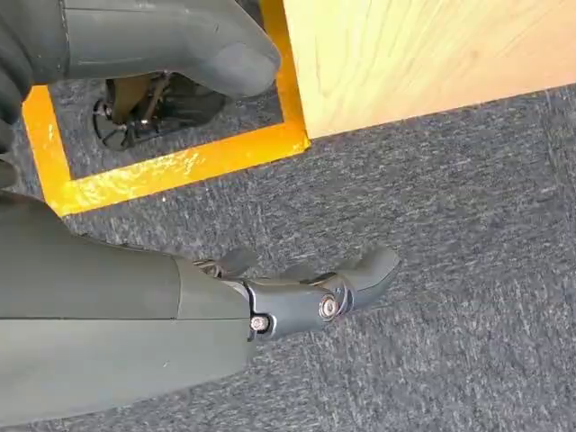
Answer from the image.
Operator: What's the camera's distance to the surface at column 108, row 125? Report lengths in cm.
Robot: The camera is 62.3 cm from the surface at column 108, row 125.
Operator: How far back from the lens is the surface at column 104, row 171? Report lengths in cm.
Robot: It's about 62.9 cm away.
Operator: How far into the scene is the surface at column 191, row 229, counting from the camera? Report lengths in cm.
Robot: It's roughly 62.1 cm from the lens.
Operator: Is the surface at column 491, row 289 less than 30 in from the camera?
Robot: yes
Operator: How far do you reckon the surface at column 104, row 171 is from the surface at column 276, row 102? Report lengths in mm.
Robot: It's about 298 mm.
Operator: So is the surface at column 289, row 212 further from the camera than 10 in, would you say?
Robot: yes
